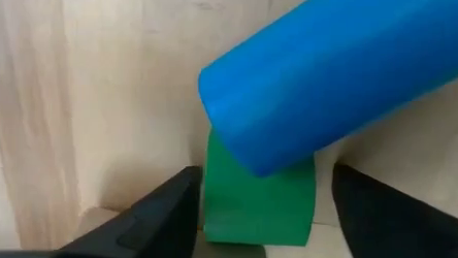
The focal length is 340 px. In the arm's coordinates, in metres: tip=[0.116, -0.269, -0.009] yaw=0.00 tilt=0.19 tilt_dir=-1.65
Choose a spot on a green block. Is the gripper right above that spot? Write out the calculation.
Green block: pixel (255, 210)
Spot straight below the gripper: (263, 182)
Gap right in the picture ≈ -0.004 m
Gap up in the picture ≈ 0.012 m (measured in the arm's xy plane; from this camera angle, the point appears below the landing spot)
Picture right, in the arm's axes = (cos(yaw), sin(yaw)) = (cos(0.00), sin(0.00)) = (1.000, 0.000)
Picture up, in the arm's axes = (-sin(yaw), cos(yaw)) = (0.000, 1.000)
Move = gap right × picture right + gap up × picture up = -0.004 × (1.000, 0.000) + 0.012 × (0.000, 1.000) = (-0.004, 0.012) m
Target = tip + move = (0.116, -0.269) + (-0.004, 0.012) = (0.112, -0.257) m
Length of the move = √((-0.004)² + 0.012²) = 0.013 m
Lined up (within 0.02 m)? 0.013 < 0.02, so yes
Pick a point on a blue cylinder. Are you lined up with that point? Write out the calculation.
Blue cylinder: pixel (374, 50)
Spot straight below the gripper: (263, 182)
Gap right in the picture ≈ 0.015 m
Gap up in the picture ≈ 0.054 m
Picture right, in the arm's axes = (cos(yaw), sin(yaw)) = (cos(0.00), sin(0.00)) = (1.000, 0.000)
Picture up, in the arm's axes = (-sin(yaw), cos(yaw)) = (0.000, 1.000)
Move = gap right × picture right + gap up × picture up = 0.015 × (1.000, 0.000) + 0.054 × (0.000, 1.000) = (0.015, 0.054) m
Target = tip + move = (0.116, -0.269) + (0.015, 0.054) = (0.131, -0.215) m
Length of the move = √(0.015² + 0.054²) = 0.056 m
Lined up (within 0.02 m)? 0.056 ≥ 0.02, so no
